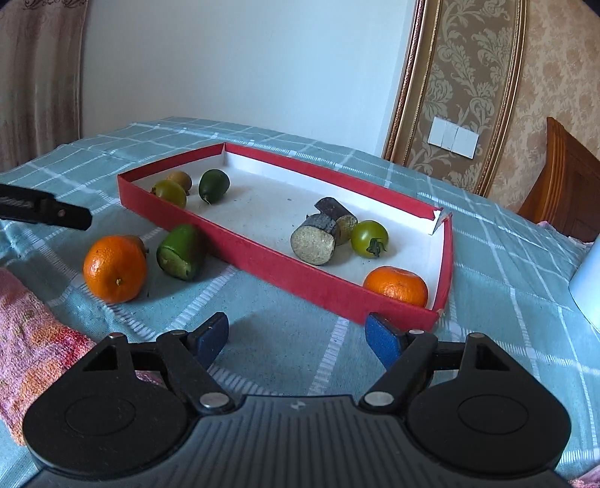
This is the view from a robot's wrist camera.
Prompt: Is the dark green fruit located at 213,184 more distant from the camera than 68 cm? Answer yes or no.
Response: No

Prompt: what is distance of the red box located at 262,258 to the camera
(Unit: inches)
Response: 7.4

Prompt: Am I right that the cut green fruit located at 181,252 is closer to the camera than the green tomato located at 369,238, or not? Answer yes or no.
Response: Yes

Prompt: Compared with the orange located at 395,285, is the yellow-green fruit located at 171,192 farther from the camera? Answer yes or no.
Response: Yes

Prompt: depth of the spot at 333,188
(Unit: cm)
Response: 34.0

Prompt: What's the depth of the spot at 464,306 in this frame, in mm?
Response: 215

